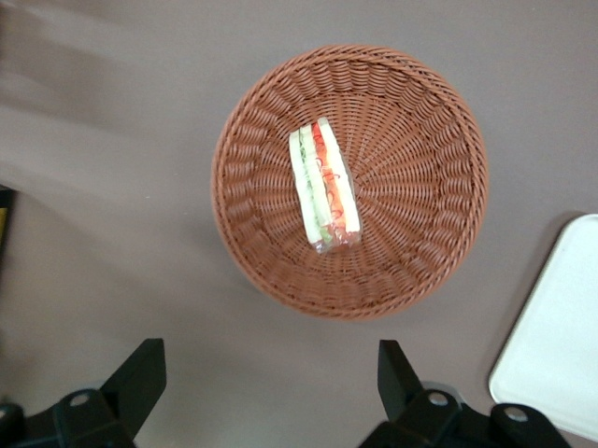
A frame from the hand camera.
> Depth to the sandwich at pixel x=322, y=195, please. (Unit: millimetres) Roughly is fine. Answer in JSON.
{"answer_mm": 332}
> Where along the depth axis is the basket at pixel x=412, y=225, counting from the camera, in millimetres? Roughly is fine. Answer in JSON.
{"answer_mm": 425}
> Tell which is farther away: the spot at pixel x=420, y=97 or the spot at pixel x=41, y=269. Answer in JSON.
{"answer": "spot at pixel x=41, y=269"}
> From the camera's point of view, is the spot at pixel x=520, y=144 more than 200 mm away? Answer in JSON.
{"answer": true}
